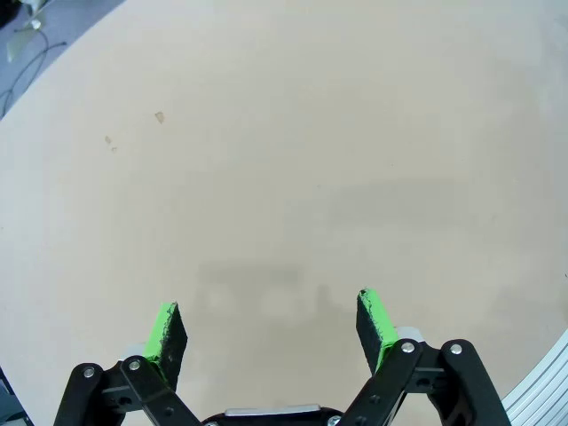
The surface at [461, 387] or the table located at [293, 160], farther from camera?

That would be the table located at [293, 160].

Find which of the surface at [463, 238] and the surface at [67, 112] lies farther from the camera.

The surface at [67, 112] is farther.

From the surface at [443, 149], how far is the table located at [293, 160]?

Looks like 13 centimeters.

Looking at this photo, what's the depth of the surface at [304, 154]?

25 centimeters or so.

